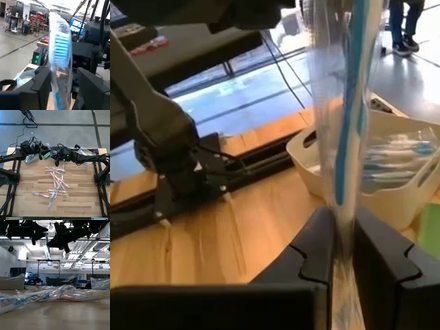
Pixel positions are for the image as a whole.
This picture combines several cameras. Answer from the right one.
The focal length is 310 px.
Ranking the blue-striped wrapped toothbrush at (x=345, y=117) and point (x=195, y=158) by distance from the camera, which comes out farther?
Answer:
point (x=195, y=158)
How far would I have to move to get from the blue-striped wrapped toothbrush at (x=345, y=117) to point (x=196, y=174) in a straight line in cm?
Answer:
46.3cm
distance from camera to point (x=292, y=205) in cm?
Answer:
46.3cm
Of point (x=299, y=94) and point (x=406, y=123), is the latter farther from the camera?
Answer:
no
